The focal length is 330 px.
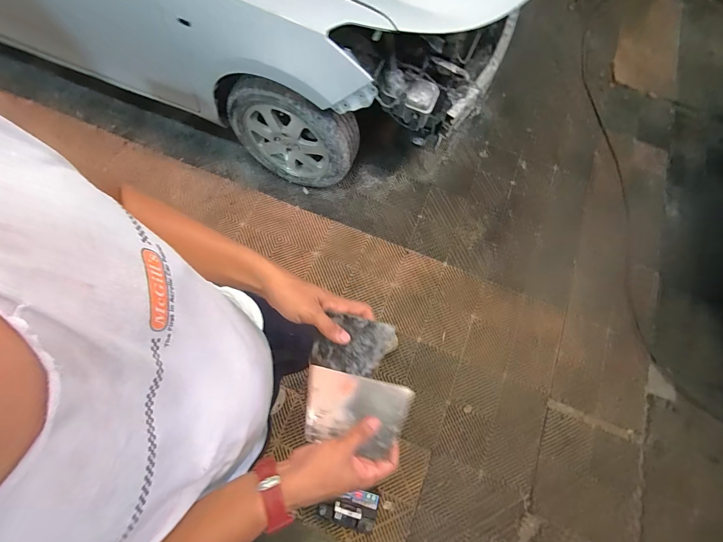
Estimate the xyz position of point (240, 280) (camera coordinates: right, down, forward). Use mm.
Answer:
(-160, 12, 435)

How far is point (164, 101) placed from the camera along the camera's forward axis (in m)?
1.496

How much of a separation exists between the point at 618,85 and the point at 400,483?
99.44 inches

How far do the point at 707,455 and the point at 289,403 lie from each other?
1.756m

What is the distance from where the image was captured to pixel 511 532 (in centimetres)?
125.9

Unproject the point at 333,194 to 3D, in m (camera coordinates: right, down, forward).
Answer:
(-0.146, -0.395, 1.699)

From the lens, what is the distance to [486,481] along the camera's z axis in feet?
4.287

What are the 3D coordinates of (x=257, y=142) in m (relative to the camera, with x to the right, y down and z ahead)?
(-0.484, -0.597, 1.528)

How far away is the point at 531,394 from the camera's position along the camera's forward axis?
1.428 m

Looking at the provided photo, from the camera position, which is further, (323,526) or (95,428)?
(323,526)

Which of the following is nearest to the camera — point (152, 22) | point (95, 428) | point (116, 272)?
point (95, 428)

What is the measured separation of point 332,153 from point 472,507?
153.1cm

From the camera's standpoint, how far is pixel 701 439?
1.387 meters

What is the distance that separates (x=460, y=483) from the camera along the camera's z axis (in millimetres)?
1300

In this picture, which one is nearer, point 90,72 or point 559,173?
point 90,72

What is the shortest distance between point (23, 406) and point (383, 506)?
1.378 metres

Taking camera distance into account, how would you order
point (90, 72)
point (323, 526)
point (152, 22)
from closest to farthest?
point (152, 22) → point (323, 526) → point (90, 72)

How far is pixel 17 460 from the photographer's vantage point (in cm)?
17.0

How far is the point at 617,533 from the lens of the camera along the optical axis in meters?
1.282

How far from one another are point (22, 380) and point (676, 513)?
205.8 cm

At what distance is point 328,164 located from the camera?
1474 millimetres

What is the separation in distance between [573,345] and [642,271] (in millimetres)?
559

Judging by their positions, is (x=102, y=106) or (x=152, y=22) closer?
(x=152, y=22)
